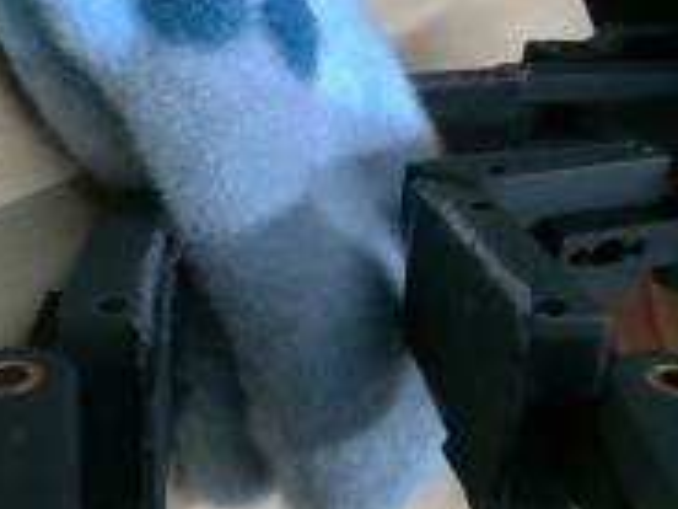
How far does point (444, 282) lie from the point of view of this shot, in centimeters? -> 8.8cm
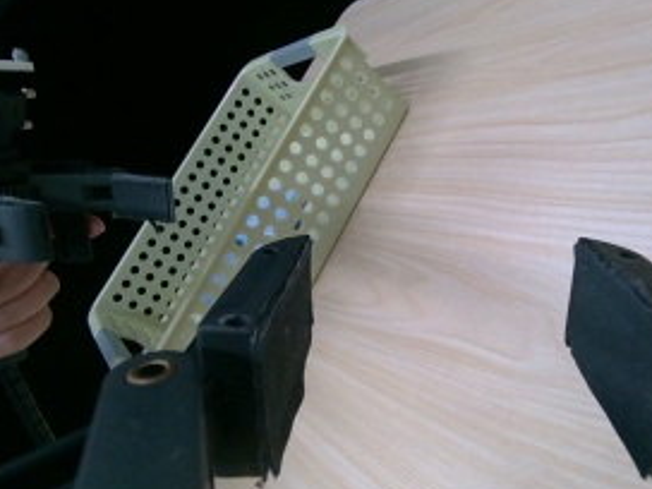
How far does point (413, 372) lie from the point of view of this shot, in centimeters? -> 28.0cm
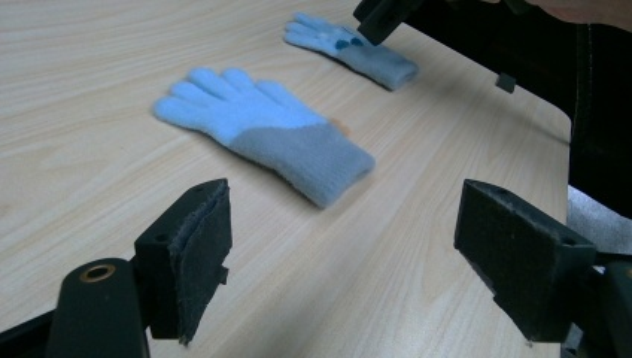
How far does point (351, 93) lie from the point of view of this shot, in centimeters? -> 27.4cm
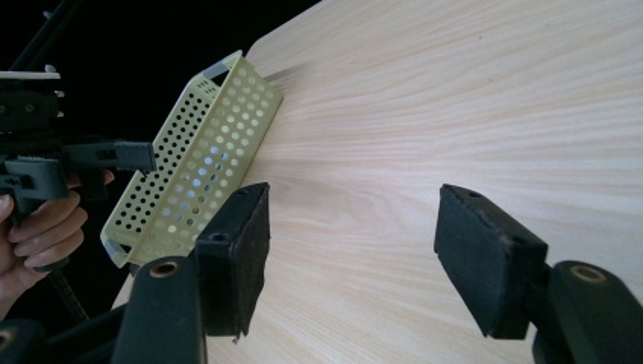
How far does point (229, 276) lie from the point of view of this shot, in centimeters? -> 7.3cm
